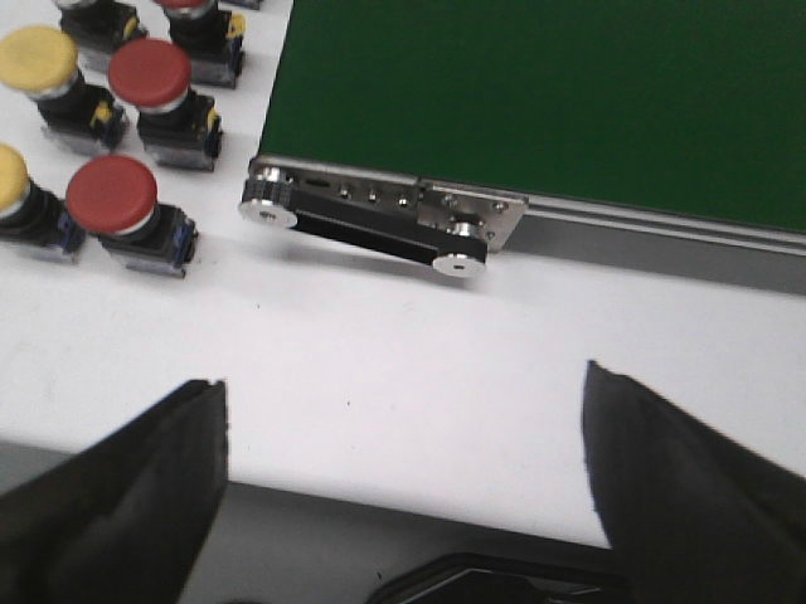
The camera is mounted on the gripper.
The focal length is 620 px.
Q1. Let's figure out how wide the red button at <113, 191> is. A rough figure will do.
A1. Roughly 38 mm

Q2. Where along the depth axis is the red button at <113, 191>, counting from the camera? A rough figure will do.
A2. Roughly 273 mm

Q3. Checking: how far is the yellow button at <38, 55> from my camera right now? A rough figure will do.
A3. Roughly 291 mm

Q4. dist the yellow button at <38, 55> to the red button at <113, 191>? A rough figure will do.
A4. Roughly 81 mm

